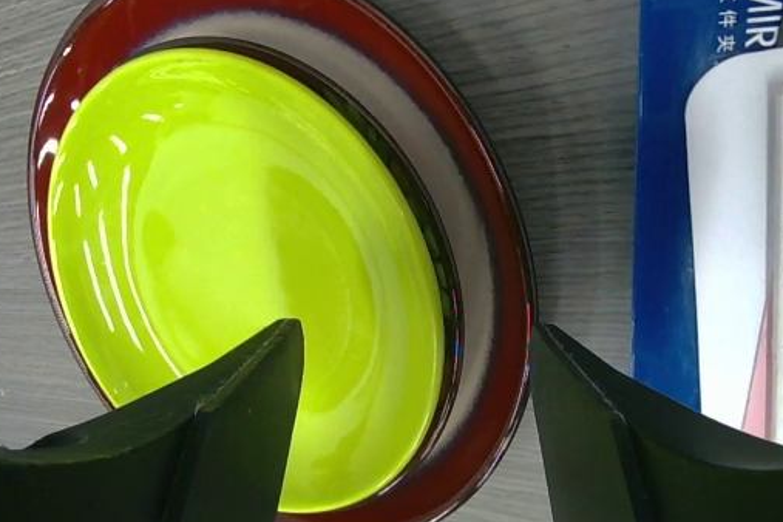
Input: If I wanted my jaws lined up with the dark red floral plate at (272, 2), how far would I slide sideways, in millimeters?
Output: left: 39 mm
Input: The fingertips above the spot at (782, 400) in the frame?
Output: yes
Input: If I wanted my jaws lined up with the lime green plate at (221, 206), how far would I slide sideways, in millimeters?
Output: left: 60 mm
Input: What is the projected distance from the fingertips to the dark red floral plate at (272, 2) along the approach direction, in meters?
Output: around 0.079 m
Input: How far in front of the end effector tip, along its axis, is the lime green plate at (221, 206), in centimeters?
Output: around 5.1 cm
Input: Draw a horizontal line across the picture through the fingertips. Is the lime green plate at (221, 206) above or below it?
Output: above
